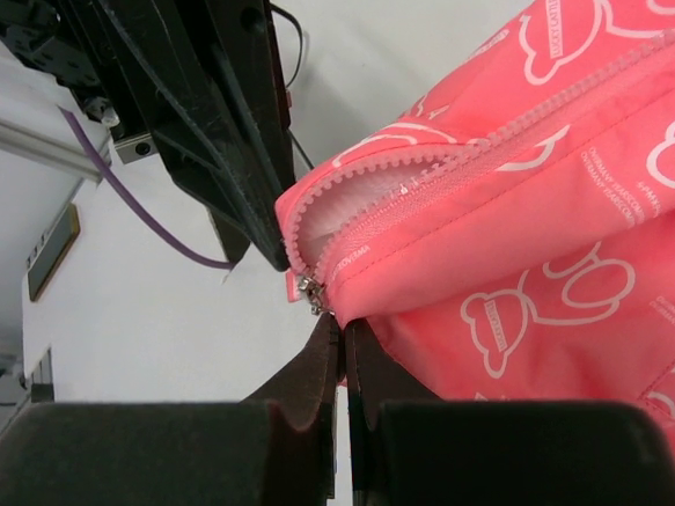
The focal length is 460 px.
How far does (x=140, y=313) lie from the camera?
1.730 ft

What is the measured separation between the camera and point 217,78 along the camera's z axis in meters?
0.160

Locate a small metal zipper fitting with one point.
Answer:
(312, 292)

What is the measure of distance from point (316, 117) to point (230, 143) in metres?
0.263

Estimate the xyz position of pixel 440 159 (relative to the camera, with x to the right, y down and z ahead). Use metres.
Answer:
(0.031, -0.028, 0.134)

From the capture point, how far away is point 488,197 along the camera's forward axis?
135 millimetres

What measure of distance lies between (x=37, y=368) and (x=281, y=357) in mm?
538

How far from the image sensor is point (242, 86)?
0.157 meters

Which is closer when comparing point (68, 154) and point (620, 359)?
point (620, 359)

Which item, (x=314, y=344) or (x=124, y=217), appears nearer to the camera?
(x=314, y=344)

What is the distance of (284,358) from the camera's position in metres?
0.361

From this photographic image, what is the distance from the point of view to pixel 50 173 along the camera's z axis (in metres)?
0.739

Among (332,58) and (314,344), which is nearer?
(314,344)

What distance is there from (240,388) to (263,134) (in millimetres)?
280

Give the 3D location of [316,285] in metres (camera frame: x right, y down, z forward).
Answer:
(-0.007, 0.010, 0.147)

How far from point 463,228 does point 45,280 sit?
798 millimetres

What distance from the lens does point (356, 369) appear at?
0.095 m

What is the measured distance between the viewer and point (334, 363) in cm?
10.2
